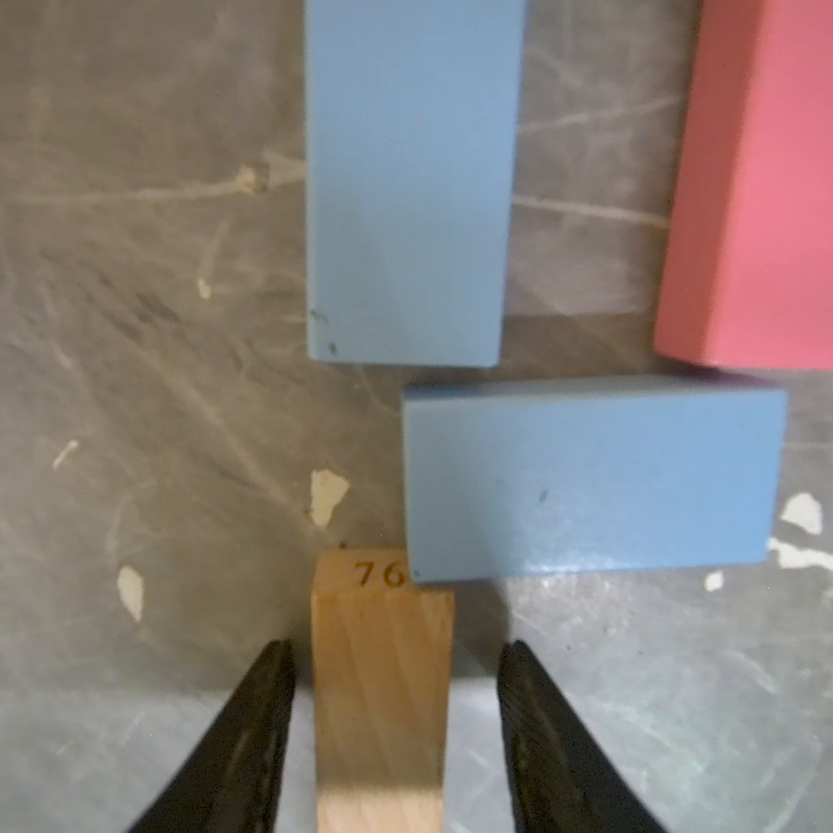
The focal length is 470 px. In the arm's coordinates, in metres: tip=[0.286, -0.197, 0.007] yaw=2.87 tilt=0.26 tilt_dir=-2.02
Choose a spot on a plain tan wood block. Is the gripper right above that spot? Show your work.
Plain tan wood block: pixel (380, 713)
Where the gripper would land: (388, 667)
Error right in the image ~ -0.002 m
Error up in the image ~ -0.001 m
Image right, in the arm's axes = (cos(yaw), sin(yaw)) = (cos(2.87), sin(2.87)) = (-0.963, 0.268)
Image up, in the arm's axes = (-sin(yaw), cos(yaw)) = (-0.268, -0.963)
Move = error right * image right + error up * image up = -0.002 * (-0.963, 0.268) + (-0.001) * (-0.268, -0.963) = (0.002, 0.000) m
Target = tip + move = (0.286, -0.197) + (0.002, 0.000) = (0.288, -0.197) m
Length of the move = sqrt(0.002**2 + 0.000**2) = 0.002 m
Lined up (within 0.02 m)? 0.002 < 0.02, so yes
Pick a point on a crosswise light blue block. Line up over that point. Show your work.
Crosswise light blue block: pixel (590, 478)
Where the gripper would land: (388, 667)
Error right in the image ~ 0.032 m
Error up in the image ~ 0.042 m
Image right, in the arm's axes = (cos(yaw), sin(yaw)) = (cos(2.87), sin(2.87)) = (-0.963, 0.268)
Image up, in the arm's axes = (-sin(yaw), cos(yaw)) = (-0.268, -0.963)
Move = error right * image right + error up * image up = 0.032 * (-0.963, 0.268) + 0.042 * (-0.268, -0.963) = (-0.042, -0.032) m
Target = tip + move = (0.286, -0.197) + (-0.042, -0.032) = (0.244, -0.229) m
Length of the move = sqrt((-0.042)**2 + (-0.032)**2) = 0.053 m
Already lined up (within 0.02 m)? 0.053 >= 0.02, so no
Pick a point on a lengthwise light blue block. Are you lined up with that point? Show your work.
Lengthwise light blue block: pixel (406, 181)
Where the gripper would land: (388, 667)
Error right in the image ~ 0.003 m
Error up in the image ~ 0.084 m
Image right, in the arm's axes = (cos(yaw), sin(yaw)) = (cos(2.87), sin(2.87)) = (-0.963, 0.268)
Image up, in the arm's axes = (-sin(yaw), cos(yaw)) = (-0.268, -0.963)
Move = error right * image right + error up * image up = 0.003 * (-0.963, 0.268) + 0.084 * (-0.268, -0.963) = (-0.025, -0.080) m
Target = tip + move = (0.286, -0.197) + (-0.025, -0.080) = (0.261, -0.277) m
Length of the move = sqrt((-0.025)**2 + (-0.080)**2) = 0.084 m
Lined up (within 0.02 m)? 0.084 >= 0.02, so no
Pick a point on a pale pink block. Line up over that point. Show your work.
Pale pink block: pixel (799, 181)
Where the gripper would land: (388, 667)
Error right in the image ~ 0.059 m
Error up in the image ~ 0.084 m
Image right, in the arm's axes = (cos(yaw), sin(yaw)) = (cos(2.87), sin(2.87)) = (-0.963, 0.268)
Image up, in the arm's axes = (-sin(yaw), cos(yaw)) = (-0.268, -0.963)
Move = error right * image right + error up * image up = 0.059 * (-0.963, 0.268) + 0.084 * (-0.268, -0.963) = (-0.079, -0.065) m
Target = tip + move = (0.286, -0.197) + (-0.079, -0.065) = (0.207, -0.262) m
Length of the move = sqrt((-0.079)**2 + (-0.065)**2) = 0.102 m
Already lined up (within 0.02 m)? 0.102 >= 0.02, so no
